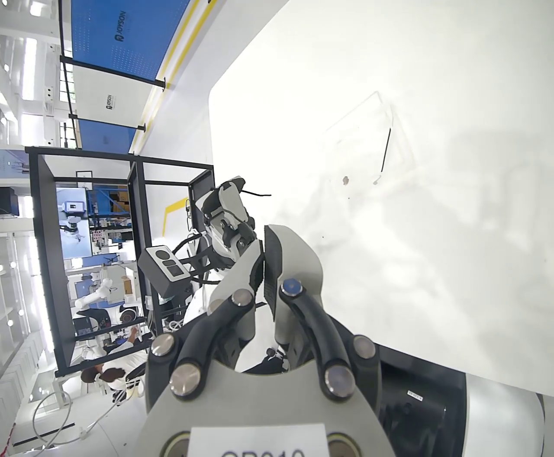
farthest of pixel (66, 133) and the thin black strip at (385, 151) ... Pixel (66, 133)
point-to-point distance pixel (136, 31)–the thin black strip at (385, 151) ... 2781 millimetres
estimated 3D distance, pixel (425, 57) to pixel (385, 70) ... 47 millimetres
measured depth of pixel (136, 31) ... 1817 millimetres
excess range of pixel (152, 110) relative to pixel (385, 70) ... 2784 millimetres
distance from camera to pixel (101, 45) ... 1844 millimetres
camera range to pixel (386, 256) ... 277 millimetres
